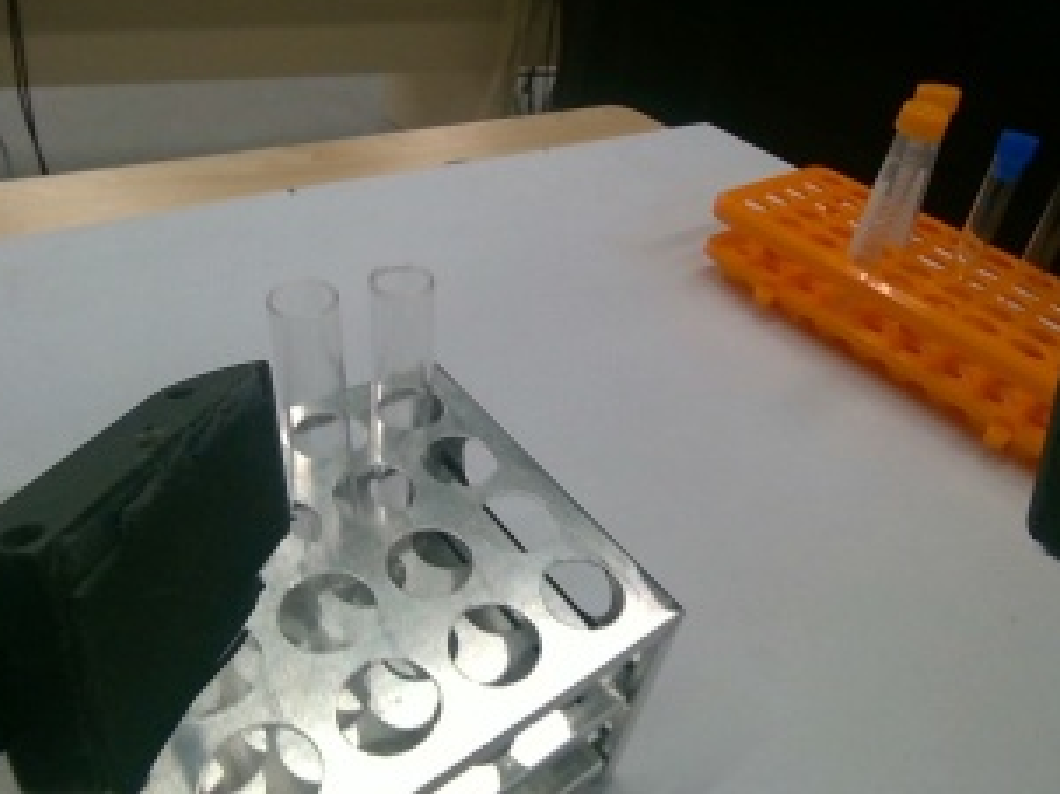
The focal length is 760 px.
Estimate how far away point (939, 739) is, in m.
0.24
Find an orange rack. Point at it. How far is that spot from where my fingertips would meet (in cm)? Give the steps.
Where the fingertips would meet: at (641, 424), depth ≈ 11.4 cm
Orange rack: at (970, 327), depth ≈ 35.6 cm
Ahead = object depth - fingertip depth = 35.6 - 11.4 = 24.2 cm
Right of the fingertips ≈ 17.6 cm
Down from the fingertips ≈ -3.0 cm
Straight-line distance = sqrt(ahead^2 + right^2 + down^2) = sqrt(24.2^2 + 17.6^2 + (-3.0)^2) = 30.1 cm
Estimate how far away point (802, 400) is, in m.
0.37
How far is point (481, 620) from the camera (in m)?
0.16
